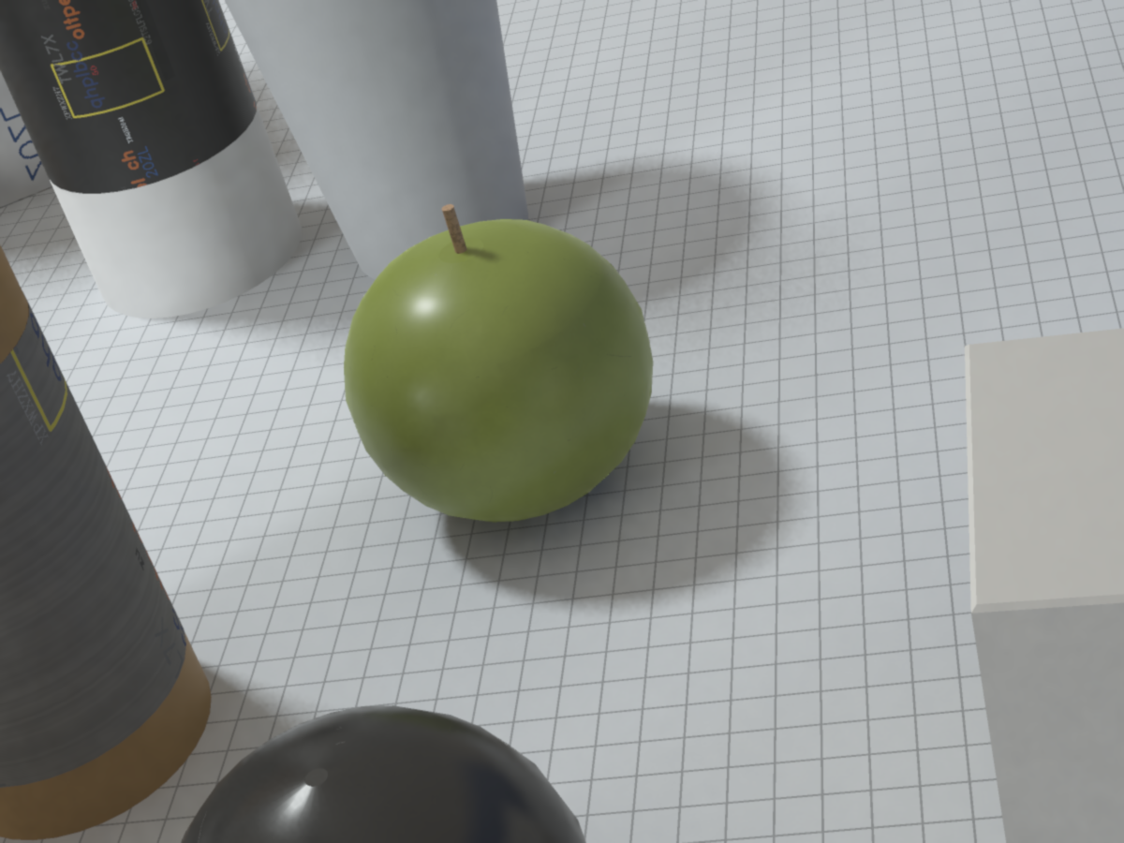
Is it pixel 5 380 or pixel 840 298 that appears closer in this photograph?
pixel 5 380

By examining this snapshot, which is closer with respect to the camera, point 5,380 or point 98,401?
point 5,380

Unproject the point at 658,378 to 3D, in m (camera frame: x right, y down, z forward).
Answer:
(0.022, -0.010, 0.438)

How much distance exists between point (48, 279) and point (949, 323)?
10.66 inches

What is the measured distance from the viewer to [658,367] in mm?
442

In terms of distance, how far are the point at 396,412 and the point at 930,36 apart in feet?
0.803

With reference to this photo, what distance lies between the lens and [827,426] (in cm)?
40.8

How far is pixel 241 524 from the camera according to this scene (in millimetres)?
431

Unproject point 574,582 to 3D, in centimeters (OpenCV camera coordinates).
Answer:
(0.3, 3.3, 38.6)

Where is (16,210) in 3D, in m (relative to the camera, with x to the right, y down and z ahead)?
(-0.173, -0.067, 0.599)

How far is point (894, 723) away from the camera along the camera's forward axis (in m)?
0.334

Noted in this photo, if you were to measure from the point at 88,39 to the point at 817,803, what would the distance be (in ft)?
0.890

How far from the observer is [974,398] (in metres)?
0.288

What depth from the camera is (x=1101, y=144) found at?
47.5 centimetres

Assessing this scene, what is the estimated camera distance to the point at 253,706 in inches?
14.92

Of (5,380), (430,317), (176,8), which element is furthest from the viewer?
(176,8)

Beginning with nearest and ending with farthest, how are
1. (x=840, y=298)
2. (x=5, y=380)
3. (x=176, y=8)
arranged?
1. (x=5, y=380)
2. (x=840, y=298)
3. (x=176, y=8)

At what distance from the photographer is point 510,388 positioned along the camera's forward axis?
369mm

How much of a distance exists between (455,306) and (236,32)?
0.341 m

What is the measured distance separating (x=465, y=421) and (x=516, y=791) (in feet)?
0.380

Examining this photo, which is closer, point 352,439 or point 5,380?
point 5,380

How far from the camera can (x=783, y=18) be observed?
57.9 cm

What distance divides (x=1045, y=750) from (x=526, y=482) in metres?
0.140
